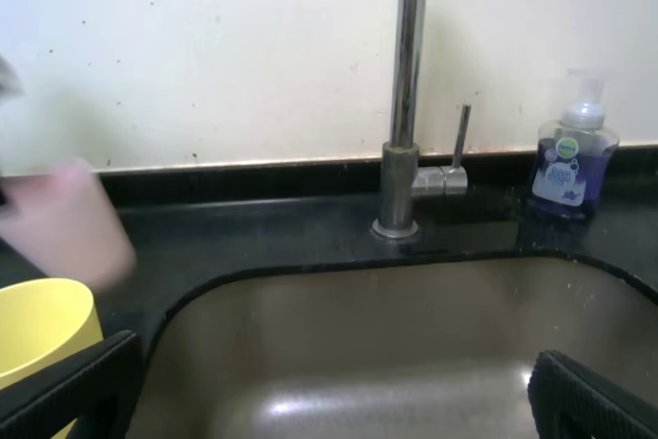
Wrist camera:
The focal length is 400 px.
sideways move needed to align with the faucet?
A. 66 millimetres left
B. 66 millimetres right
B
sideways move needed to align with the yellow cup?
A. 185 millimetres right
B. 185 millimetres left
B
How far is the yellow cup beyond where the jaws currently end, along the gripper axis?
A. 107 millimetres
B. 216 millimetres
A
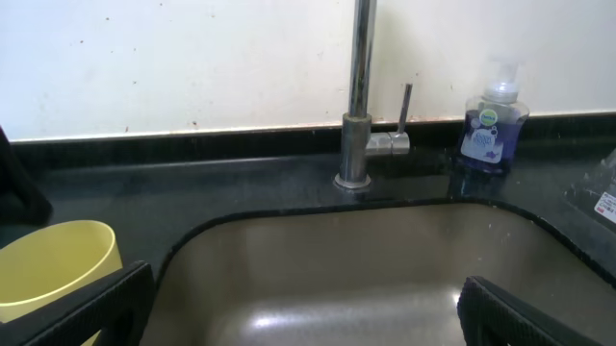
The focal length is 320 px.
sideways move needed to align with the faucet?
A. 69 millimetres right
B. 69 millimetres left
A
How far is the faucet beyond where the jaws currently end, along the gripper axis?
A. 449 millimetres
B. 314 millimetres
B
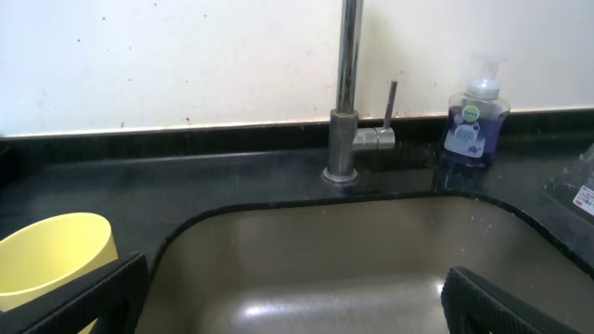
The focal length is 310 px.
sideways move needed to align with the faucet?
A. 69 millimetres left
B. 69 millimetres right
B
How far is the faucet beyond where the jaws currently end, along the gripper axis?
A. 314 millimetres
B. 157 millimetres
A
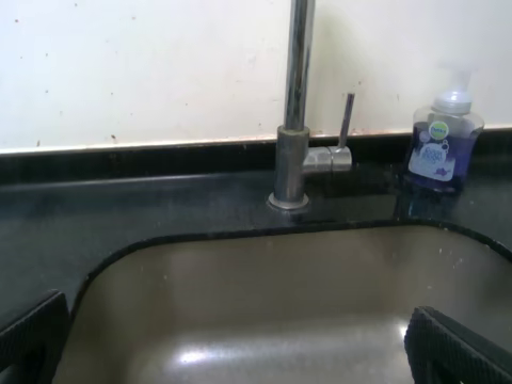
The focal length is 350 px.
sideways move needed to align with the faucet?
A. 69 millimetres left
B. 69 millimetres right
B
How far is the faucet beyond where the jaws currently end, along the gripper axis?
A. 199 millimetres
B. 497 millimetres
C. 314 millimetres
C
